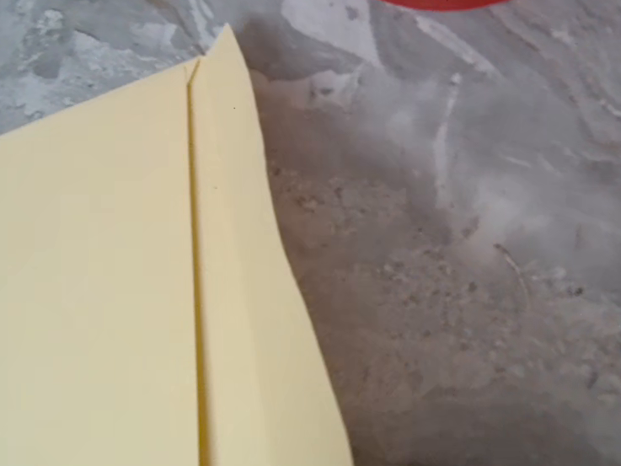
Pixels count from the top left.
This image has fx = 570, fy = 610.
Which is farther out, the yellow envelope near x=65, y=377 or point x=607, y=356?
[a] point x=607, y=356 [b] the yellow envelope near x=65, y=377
[b]
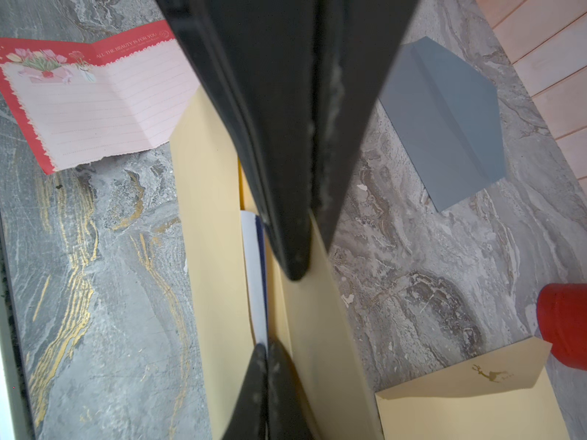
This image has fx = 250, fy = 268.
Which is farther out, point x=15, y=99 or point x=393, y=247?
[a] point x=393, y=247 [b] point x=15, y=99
[a]
